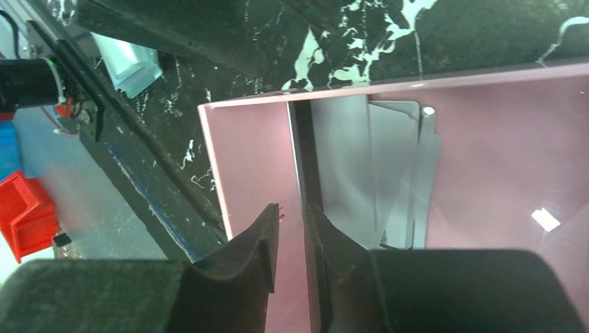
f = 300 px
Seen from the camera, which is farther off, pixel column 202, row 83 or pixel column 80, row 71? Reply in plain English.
Of pixel column 202, row 83 and pixel column 80, row 71, the one farther from the camera is pixel column 80, row 71.

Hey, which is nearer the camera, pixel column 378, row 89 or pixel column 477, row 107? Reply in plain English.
In this photo, of pixel column 378, row 89 and pixel column 477, row 107, the one closer to the camera is pixel column 378, row 89.

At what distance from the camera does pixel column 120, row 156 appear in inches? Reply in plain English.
The distance from the camera to pixel column 120, row 156 is 15.8in.

